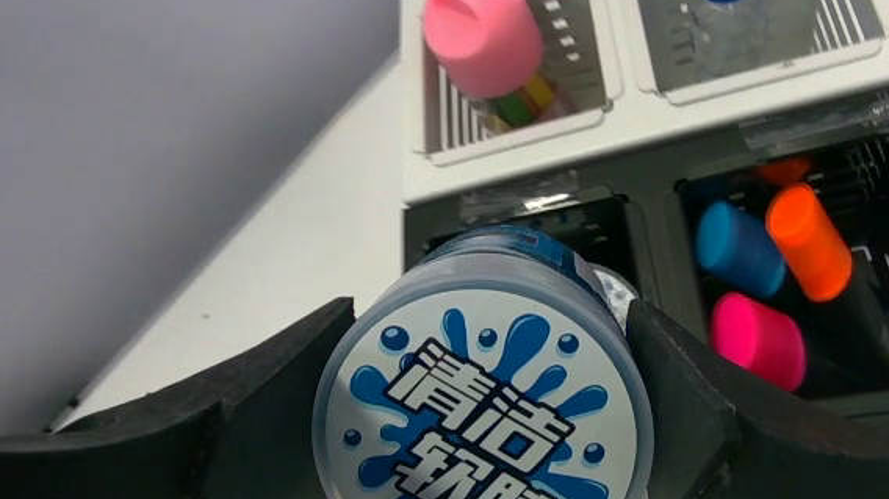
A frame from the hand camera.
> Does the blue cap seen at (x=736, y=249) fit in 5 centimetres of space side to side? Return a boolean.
True
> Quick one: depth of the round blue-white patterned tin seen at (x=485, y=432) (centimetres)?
About 10.8 centimetres.
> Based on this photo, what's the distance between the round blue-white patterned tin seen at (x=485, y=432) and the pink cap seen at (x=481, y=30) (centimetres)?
About 16.1 centimetres.
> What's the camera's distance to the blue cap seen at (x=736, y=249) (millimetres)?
About 206 millimetres.
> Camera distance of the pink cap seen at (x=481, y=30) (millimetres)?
About 226 millimetres.
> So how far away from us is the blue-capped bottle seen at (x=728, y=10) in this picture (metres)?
About 0.239 metres.
